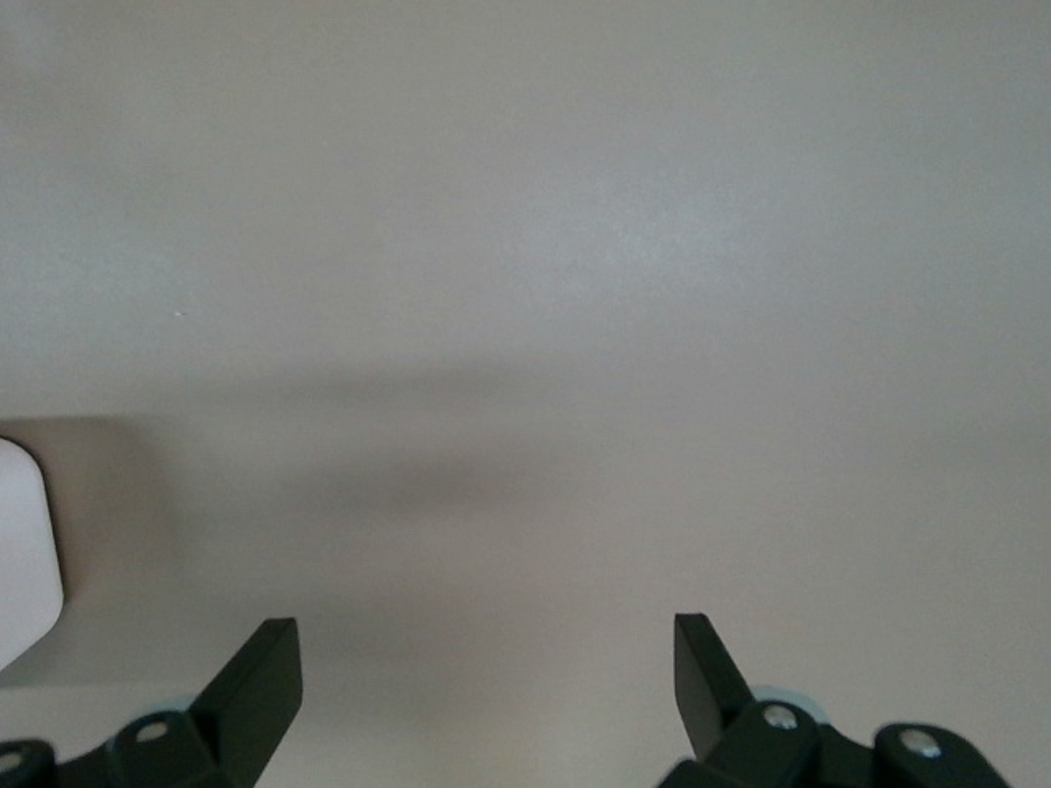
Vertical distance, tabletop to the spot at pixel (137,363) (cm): 0.0
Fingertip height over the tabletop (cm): 39.8
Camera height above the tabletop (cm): 55.1
